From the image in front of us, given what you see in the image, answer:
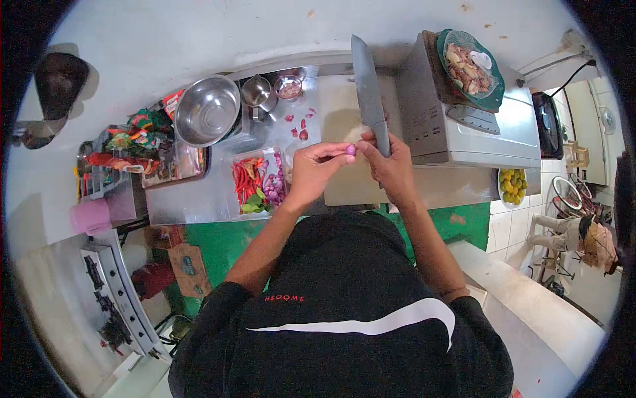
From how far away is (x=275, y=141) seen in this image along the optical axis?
0.64m

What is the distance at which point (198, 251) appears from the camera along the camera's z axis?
1467 millimetres

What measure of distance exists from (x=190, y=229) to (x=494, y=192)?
1938 millimetres

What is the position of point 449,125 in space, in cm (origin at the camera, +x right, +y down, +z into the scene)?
(28.4, -16.7, 35.1)

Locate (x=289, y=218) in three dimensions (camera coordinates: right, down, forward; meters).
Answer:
(-0.052, 0.029, 0.365)

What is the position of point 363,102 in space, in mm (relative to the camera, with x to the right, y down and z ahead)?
(79, -174, 319)

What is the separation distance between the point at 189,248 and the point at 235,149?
1300 mm

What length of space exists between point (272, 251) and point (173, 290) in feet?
7.13

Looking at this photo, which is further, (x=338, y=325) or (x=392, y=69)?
(x=392, y=69)

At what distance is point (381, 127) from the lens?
32.1 cm

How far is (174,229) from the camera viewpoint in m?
1.38

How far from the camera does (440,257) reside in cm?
32.6

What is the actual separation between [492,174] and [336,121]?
664mm

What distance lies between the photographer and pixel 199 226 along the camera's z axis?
4.575ft

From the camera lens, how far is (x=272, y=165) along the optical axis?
646 mm

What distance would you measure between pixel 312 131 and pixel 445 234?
4.402ft

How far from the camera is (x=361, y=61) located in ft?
0.92

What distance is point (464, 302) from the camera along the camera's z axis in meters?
0.26

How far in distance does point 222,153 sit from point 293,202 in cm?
44.7
